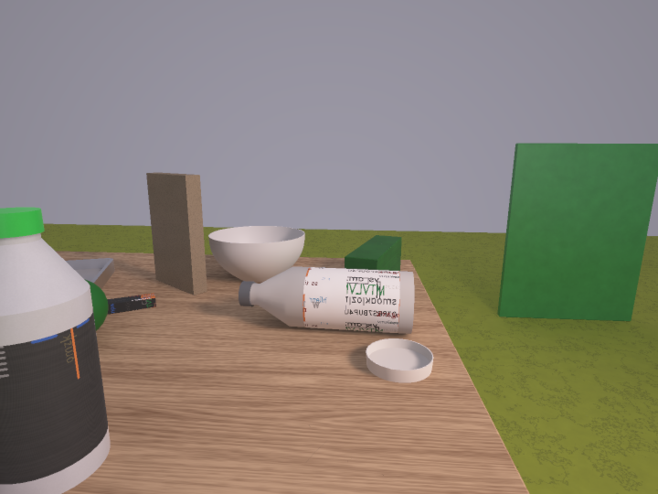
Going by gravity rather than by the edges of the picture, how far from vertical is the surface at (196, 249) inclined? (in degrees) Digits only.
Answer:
0
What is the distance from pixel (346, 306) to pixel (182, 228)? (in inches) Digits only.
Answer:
11.0
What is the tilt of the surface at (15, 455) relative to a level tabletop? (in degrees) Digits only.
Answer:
90
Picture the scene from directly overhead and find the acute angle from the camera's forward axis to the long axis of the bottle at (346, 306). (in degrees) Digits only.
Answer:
82
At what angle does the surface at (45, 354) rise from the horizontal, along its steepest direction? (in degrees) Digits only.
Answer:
90
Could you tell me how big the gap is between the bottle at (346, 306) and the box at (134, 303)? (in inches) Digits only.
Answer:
5.1
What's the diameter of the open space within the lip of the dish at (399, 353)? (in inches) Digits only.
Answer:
2.4
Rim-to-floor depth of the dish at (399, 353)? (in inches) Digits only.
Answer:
0.4
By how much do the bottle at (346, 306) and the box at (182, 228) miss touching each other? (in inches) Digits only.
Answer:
4.7
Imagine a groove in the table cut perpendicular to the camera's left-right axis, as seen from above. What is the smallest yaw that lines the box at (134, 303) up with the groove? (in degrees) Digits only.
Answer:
63
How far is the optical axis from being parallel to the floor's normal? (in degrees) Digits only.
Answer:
77
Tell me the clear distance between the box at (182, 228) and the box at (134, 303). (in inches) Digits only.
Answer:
2.0
